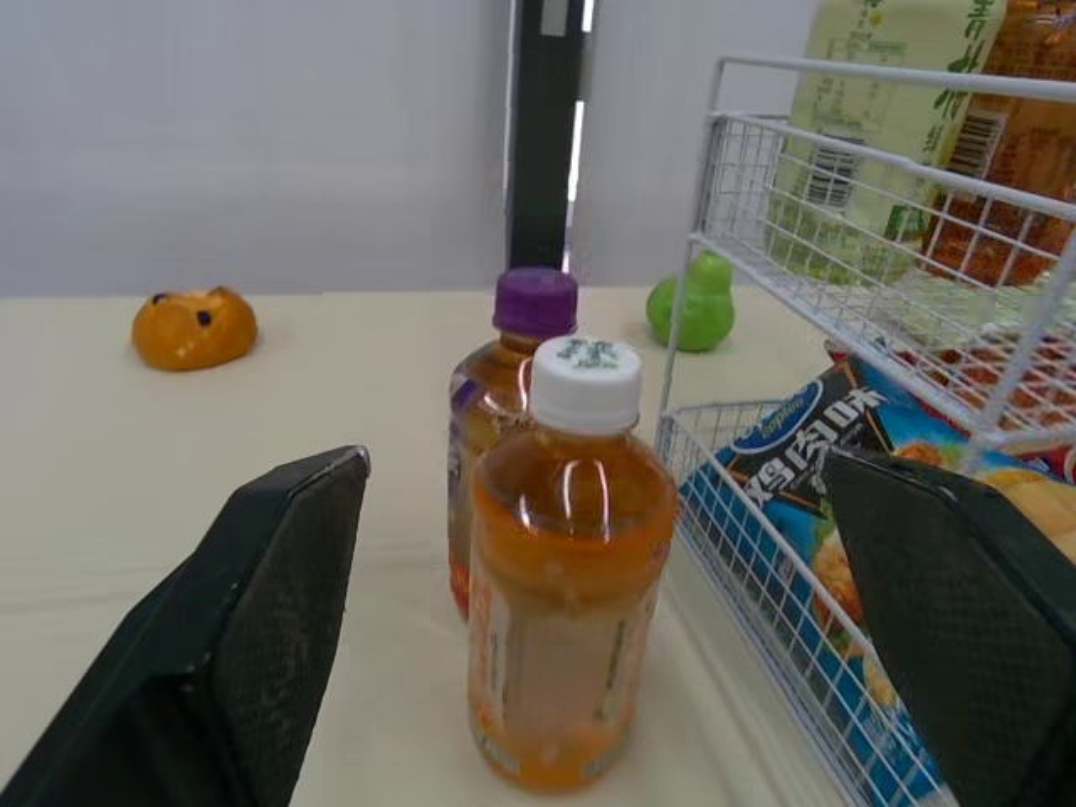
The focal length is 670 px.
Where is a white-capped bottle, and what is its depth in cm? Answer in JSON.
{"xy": [569, 564], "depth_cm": 17.9}
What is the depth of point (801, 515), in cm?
27.1
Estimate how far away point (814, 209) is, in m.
0.241
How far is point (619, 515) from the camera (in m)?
0.181
